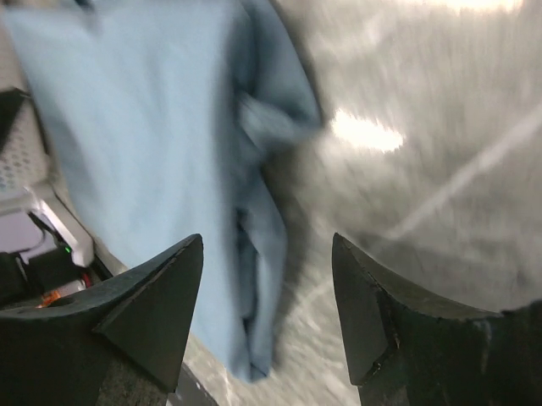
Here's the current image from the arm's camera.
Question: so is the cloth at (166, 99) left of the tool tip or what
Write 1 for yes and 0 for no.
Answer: 1

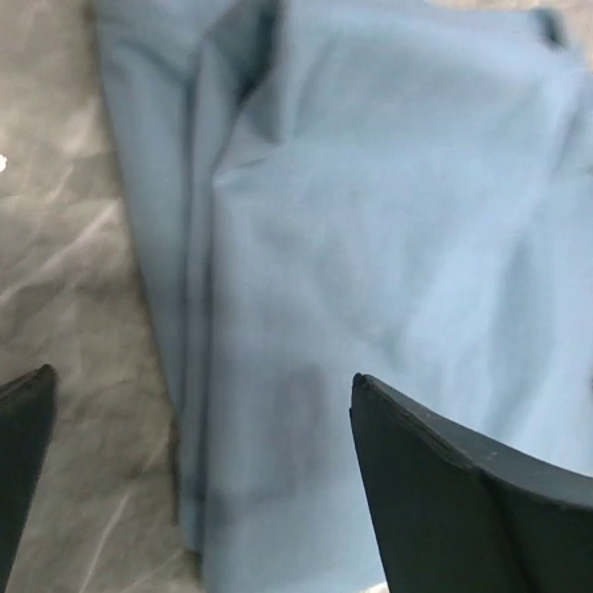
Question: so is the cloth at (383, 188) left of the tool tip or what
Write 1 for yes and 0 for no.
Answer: 0

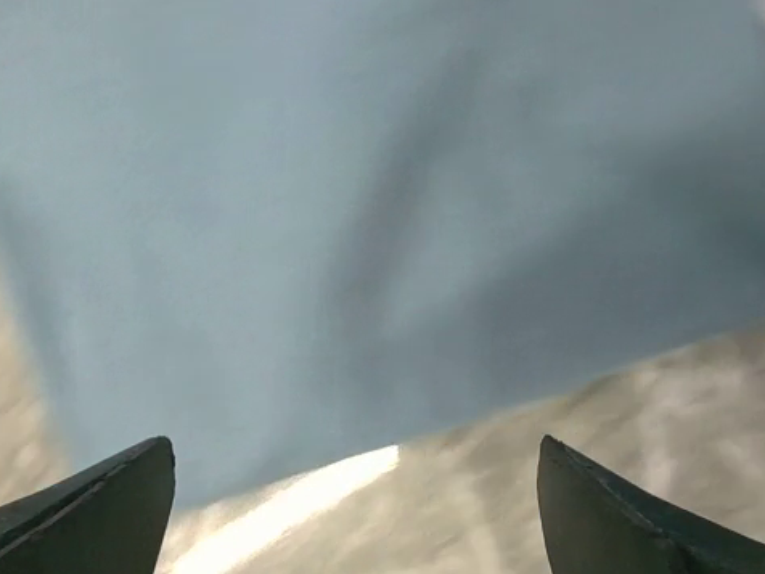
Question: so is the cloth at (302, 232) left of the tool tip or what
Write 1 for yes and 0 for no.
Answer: 1

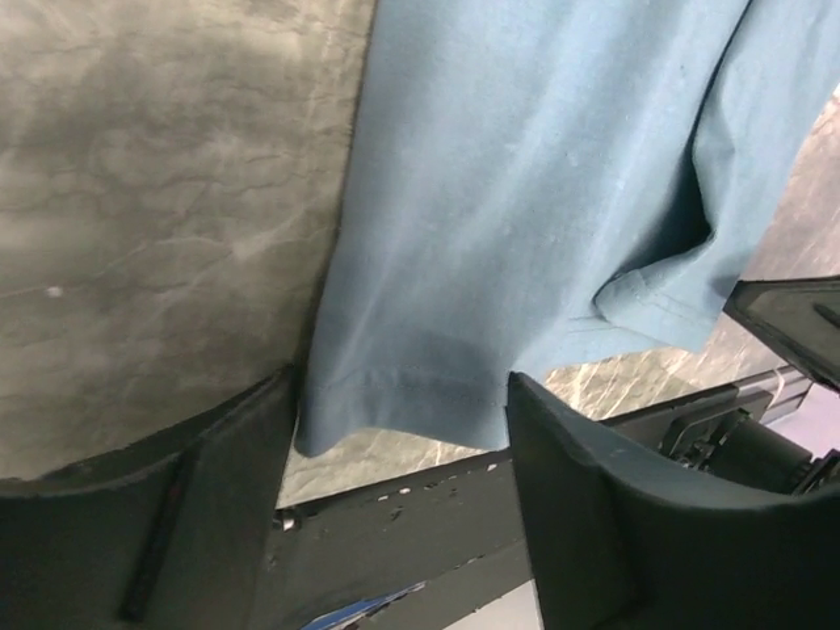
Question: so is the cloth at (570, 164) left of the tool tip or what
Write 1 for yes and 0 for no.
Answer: 0

